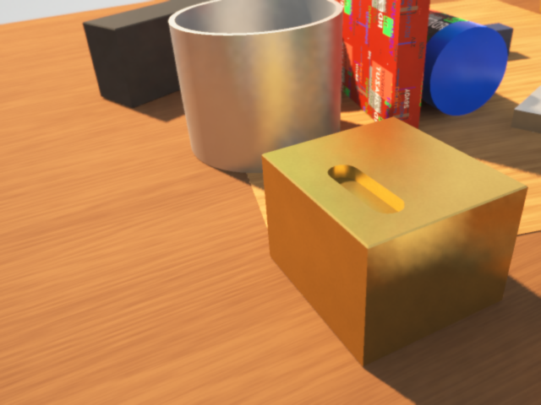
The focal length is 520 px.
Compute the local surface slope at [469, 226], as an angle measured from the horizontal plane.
90°
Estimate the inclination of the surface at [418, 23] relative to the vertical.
0°
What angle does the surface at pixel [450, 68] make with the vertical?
0°
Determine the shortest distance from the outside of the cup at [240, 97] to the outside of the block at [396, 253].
5.9 cm
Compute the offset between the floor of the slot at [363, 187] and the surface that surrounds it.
0.5 cm
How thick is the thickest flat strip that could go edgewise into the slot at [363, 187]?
1.1 cm
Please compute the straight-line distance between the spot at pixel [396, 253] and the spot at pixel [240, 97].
13.4 cm
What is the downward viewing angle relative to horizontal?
32°
